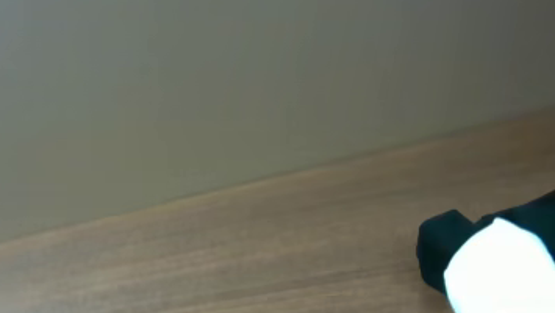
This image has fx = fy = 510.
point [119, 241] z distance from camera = 57.9 centimetres
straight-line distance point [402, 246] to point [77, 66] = 40.4 centimetres
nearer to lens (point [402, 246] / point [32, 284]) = point [402, 246]
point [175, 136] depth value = 61.1 centimetres
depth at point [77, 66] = 57.2 centimetres
